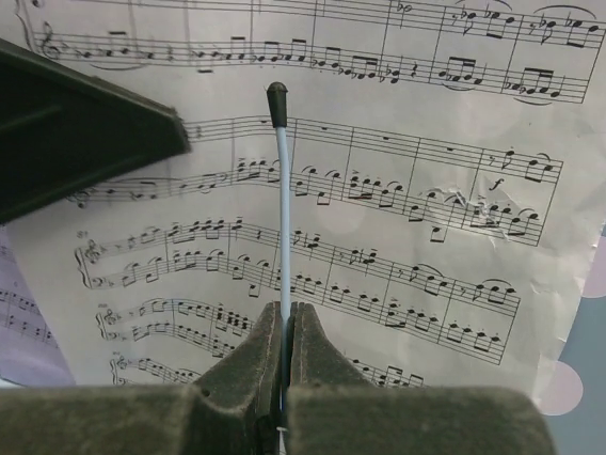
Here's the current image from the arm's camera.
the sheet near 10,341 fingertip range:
20 cm
